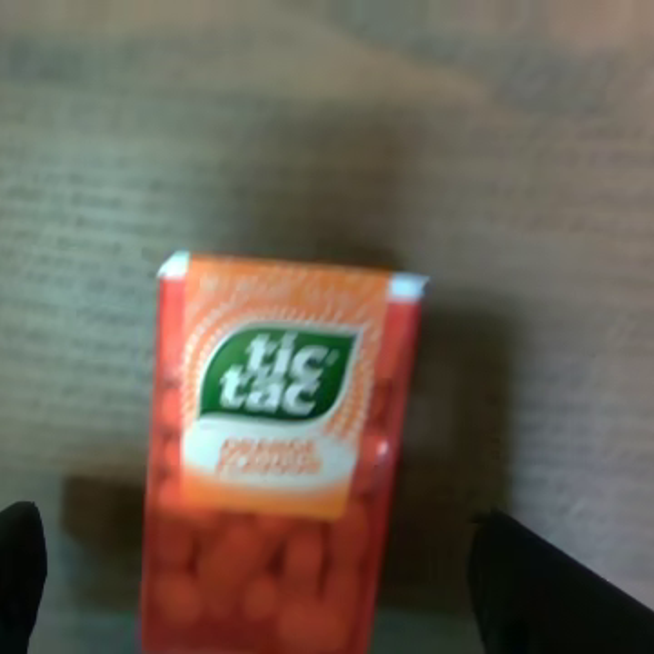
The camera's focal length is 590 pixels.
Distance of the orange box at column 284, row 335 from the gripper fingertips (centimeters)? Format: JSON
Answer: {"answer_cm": 3.8}
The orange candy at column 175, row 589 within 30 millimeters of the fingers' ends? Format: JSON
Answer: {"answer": true}
